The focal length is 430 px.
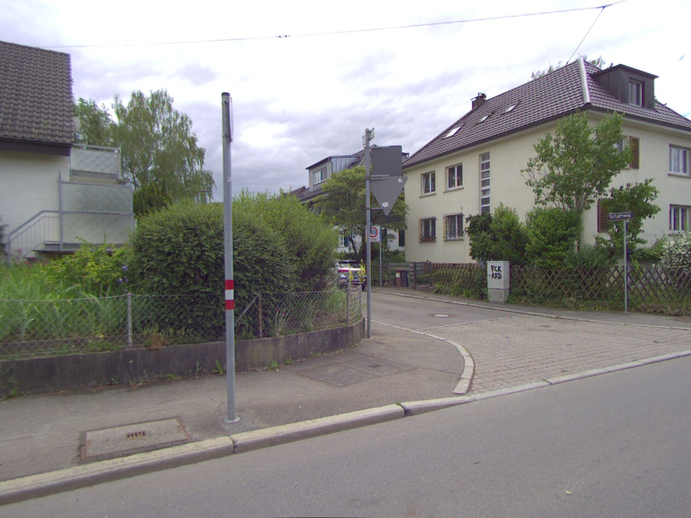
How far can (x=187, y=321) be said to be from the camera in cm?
550

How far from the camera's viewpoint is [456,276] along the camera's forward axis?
18.2m

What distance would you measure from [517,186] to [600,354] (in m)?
14.0

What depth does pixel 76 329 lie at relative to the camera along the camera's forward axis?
493 centimetres

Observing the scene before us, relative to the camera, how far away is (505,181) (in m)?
21.0

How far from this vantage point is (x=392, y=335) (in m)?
8.55

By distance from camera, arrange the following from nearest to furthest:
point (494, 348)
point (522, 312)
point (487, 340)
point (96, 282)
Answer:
point (96, 282), point (494, 348), point (487, 340), point (522, 312)

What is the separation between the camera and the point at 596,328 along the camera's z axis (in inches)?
415

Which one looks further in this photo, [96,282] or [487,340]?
[487,340]

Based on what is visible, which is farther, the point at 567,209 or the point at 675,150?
the point at 675,150

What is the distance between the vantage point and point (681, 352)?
829cm

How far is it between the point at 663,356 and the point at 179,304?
8.31 m

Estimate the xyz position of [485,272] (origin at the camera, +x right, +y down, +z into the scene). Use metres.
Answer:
(5.26, 0.49, 16.33)

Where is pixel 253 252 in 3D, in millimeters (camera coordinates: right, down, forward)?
(-1303, -90, 5923)

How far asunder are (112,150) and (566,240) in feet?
55.0

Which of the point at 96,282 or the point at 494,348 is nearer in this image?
the point at 96,282

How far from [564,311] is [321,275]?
877cm

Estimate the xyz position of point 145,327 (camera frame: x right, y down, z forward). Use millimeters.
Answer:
(-2527, 832, 5244)

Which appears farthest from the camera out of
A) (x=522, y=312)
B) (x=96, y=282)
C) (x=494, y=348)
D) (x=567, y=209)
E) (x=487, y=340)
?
(x=567, y=209)

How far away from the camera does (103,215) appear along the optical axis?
12737 millimetres

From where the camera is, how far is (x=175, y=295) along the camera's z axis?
539cm

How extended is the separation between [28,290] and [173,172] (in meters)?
37.9

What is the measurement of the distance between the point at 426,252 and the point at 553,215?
455 inches
